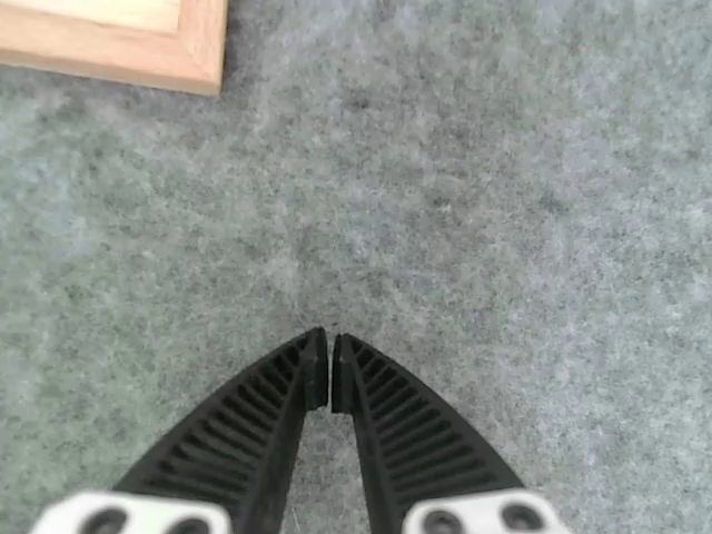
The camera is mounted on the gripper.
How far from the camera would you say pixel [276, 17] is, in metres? 0.131 metres
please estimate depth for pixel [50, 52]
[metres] 0.110 metres
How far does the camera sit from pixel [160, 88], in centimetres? 12.4 centimetres
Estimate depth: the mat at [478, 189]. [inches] 5.8 inches
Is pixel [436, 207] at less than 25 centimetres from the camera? yes
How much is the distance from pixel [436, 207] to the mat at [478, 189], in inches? 0.6 inches
